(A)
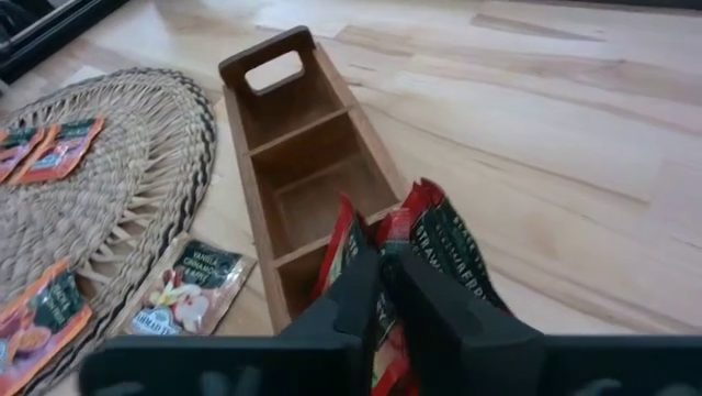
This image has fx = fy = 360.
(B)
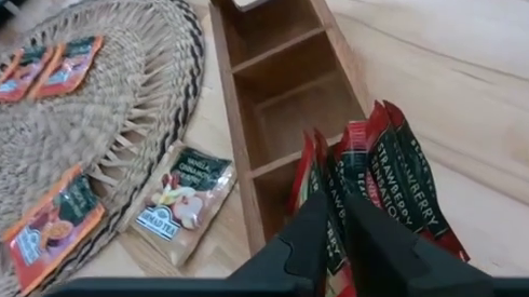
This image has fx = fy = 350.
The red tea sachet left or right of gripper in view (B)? left
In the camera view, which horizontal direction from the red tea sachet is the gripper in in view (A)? right
